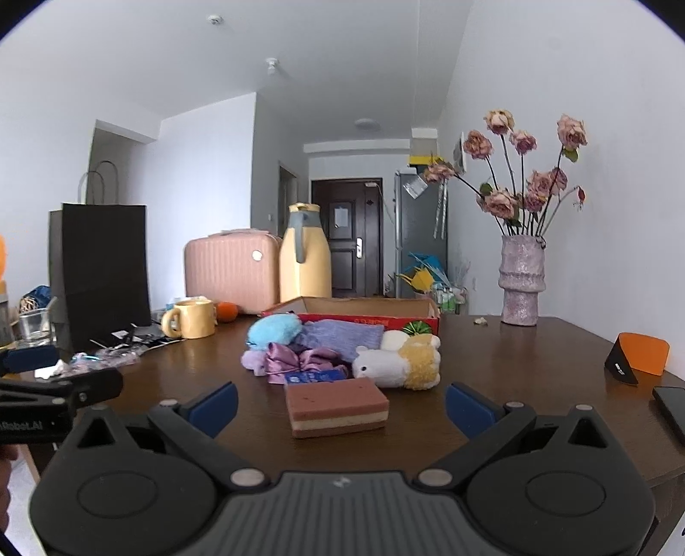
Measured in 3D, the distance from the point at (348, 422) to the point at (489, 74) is 1.89 meters.
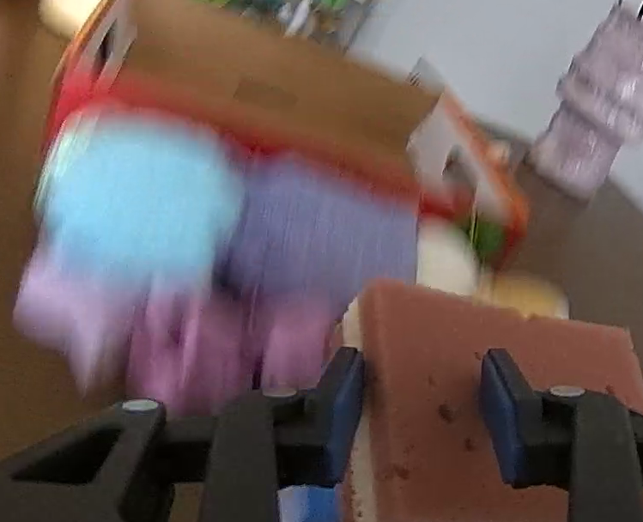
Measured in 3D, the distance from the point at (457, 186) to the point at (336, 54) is 0.17 meters.
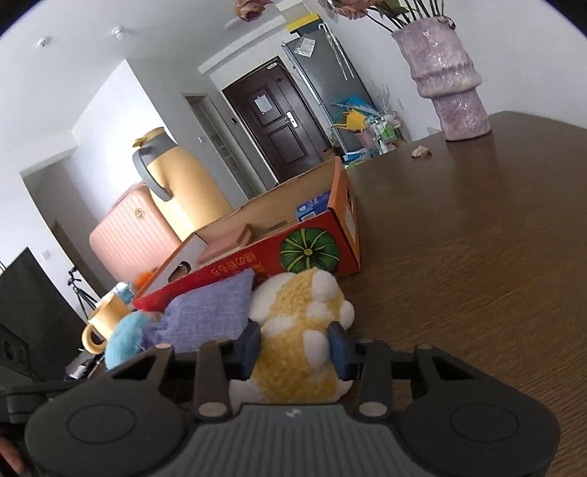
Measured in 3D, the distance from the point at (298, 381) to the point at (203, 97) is 4.45 meters.
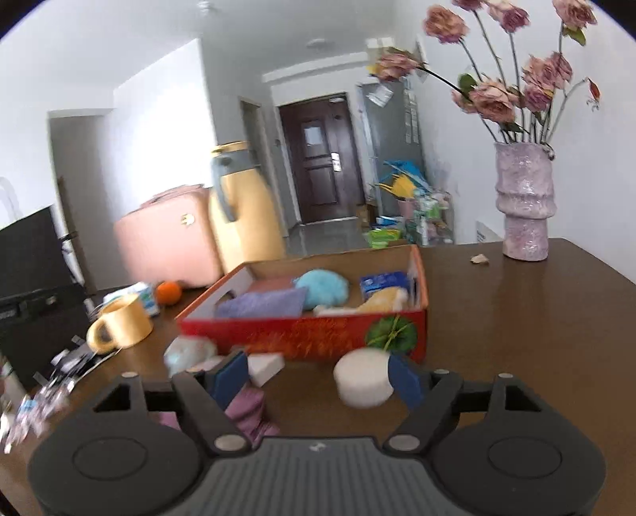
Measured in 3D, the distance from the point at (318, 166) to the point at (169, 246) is 4.38 meters.
